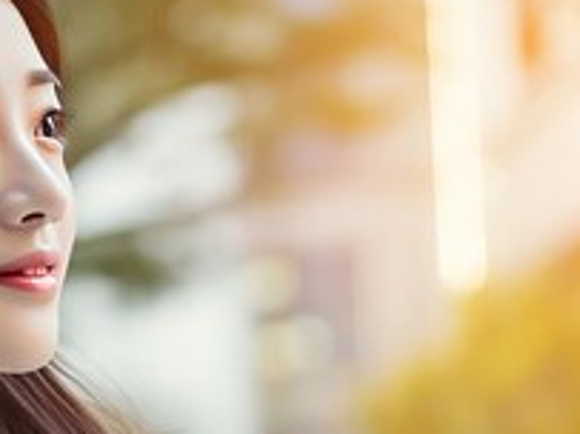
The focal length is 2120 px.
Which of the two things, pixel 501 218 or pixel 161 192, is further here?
pixel 501 218

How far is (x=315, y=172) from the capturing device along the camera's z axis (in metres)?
56.0

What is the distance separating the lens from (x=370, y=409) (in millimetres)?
17997

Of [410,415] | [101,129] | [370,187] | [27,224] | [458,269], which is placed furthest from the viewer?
[370,187]

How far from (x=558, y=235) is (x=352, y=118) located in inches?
319

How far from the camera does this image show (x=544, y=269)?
17.7 m

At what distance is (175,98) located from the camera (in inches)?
314

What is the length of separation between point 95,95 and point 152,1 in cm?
40

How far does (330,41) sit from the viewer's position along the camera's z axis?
9.57 meters

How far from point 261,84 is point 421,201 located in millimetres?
49000

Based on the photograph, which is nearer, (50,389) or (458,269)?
(50,389)

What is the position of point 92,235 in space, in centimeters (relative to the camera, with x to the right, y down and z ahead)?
(-71, 7, 764)

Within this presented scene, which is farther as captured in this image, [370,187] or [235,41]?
[370,187]

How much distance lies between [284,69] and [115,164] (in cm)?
123

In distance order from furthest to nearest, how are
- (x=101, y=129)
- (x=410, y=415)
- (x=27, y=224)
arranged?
(x=410, y=415) > (x=101, y=129) > (x=27, y=224)

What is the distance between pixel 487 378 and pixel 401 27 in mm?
5366

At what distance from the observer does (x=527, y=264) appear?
18246mm

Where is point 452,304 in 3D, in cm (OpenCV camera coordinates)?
(135, 72, 1766)

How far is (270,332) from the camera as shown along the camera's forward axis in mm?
57222

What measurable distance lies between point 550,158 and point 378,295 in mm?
39348

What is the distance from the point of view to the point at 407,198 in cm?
5708

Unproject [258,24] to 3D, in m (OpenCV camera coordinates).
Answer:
(-0.13, -0.77, 8.49)

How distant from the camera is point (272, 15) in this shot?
873 centimetres
